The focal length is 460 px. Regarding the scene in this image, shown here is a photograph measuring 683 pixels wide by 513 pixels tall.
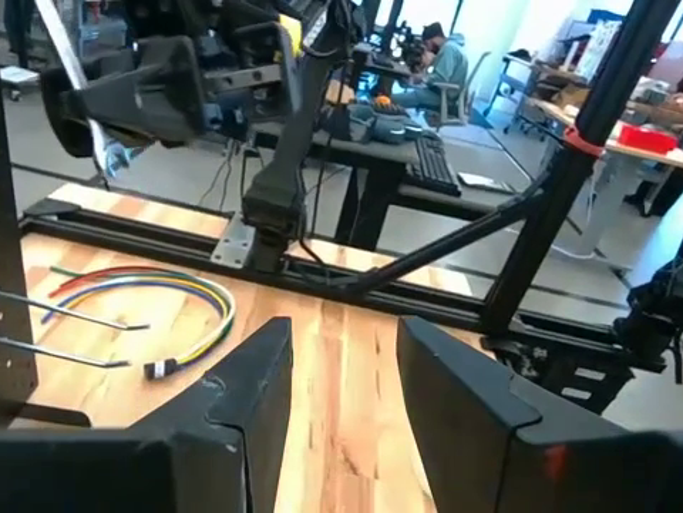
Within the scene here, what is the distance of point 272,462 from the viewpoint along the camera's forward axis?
0.08 meters

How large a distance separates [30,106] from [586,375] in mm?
4257

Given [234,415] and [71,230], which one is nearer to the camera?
[234,415]

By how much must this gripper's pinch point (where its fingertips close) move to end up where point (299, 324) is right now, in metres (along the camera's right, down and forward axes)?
(-0.061, 0.074, 0.532)

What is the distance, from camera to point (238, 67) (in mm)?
295

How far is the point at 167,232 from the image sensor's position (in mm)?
725

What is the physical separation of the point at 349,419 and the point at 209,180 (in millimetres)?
2846

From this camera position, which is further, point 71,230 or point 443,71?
point 443,71

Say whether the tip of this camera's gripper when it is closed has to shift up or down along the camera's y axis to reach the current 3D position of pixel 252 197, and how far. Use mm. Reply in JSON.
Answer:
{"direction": "up", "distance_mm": 102}

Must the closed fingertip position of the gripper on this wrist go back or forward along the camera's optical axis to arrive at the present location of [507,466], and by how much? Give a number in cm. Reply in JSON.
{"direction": "back", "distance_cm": 4.8}

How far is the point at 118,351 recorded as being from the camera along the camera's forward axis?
1.687 feet

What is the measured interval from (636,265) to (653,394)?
5.255ft

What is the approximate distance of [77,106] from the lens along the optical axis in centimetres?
22.7

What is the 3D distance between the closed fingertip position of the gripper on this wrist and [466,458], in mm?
42

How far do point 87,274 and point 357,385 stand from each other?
0.40 m

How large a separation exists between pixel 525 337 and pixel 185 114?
61.7cm

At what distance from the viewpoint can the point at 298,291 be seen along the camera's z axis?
0.70m

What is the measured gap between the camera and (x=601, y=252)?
3.52 meters

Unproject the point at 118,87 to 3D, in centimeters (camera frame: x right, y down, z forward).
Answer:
(-12.2, -9.2, 24.3)

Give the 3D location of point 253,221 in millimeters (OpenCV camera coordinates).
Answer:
(-128, -50, 663)

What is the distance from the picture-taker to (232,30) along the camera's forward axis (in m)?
0.30

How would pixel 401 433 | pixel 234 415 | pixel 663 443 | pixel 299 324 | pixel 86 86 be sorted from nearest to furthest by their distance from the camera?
pixel 663 443, pixel 234 415, pixel 86 86, pixel 401 433, pixel 299 324

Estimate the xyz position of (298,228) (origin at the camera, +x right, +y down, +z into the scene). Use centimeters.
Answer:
(-6.5, -4.0, 67.3)

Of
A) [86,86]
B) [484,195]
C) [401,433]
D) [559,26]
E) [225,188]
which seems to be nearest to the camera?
[86,86]

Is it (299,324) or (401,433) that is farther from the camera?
(299,324)

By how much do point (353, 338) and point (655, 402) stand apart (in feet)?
6.73

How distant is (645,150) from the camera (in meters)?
2.84
